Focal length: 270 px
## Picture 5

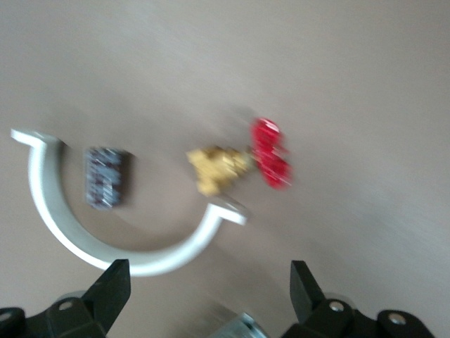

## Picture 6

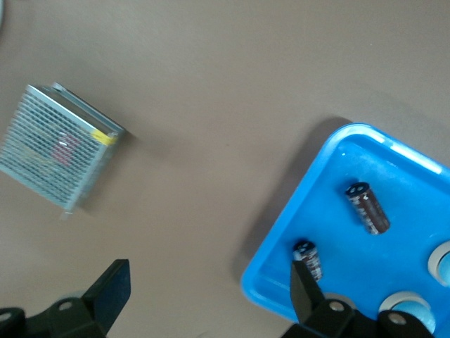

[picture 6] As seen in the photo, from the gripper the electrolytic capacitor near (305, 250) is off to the right.
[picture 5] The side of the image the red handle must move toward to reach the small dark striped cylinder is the left.
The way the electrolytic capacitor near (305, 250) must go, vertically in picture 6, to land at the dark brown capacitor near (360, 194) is up.
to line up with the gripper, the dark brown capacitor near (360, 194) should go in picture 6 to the left.
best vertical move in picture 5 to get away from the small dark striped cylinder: down
